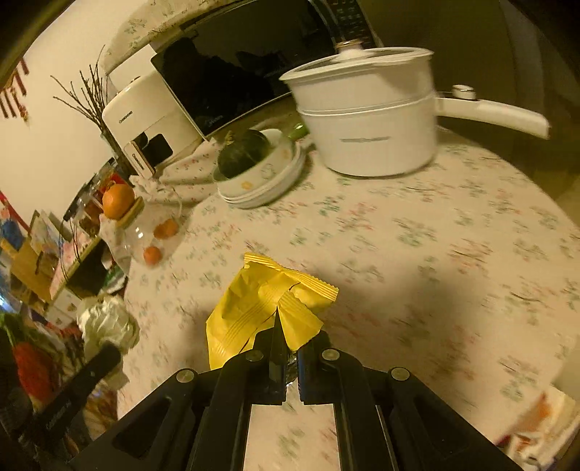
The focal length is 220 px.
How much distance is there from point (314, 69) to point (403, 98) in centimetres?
11.2

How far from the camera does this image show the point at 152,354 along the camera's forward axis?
0.276 metres

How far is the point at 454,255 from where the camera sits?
0.631ft

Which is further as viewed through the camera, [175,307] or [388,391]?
[175,307]

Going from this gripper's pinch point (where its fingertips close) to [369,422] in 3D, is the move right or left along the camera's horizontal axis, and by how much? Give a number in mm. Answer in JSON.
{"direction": "right", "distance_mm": 21}

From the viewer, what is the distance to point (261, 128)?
45.3 centimetres

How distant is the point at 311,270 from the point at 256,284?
125mm

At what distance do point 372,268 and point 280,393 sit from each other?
0.186 m

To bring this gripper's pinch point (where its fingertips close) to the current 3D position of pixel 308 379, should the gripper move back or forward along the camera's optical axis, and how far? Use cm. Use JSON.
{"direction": "back", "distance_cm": 5.6}

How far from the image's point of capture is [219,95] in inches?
13.92

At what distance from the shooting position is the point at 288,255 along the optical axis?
11.36 inches

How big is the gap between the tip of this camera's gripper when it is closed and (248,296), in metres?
0.031

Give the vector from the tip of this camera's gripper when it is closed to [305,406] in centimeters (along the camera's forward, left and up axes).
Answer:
(4.2, -1.1, -10.3)

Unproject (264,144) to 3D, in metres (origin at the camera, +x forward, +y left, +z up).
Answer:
(0.339, 0.045, 0.185)

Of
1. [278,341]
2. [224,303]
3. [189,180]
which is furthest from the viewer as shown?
[189,180]

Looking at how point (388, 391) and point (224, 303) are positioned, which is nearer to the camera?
point (388, 391)

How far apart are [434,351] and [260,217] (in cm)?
30.9

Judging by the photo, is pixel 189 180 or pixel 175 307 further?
pixel 189 180

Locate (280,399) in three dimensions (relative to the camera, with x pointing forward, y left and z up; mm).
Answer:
(71, 4, -54)

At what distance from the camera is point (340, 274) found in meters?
0.241

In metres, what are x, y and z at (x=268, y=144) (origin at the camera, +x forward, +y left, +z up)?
(0.346, 0.039, 0.187)

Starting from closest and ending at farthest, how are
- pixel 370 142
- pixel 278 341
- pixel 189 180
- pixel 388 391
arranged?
pixel 388 391, pixel 278 341, pixel 370 142, pixel 189 180

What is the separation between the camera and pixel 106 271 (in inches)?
28.23

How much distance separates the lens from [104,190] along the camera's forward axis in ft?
1.660

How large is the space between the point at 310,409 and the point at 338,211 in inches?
9.61

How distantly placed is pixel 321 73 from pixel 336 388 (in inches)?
11.15

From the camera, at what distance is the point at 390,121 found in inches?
8.67
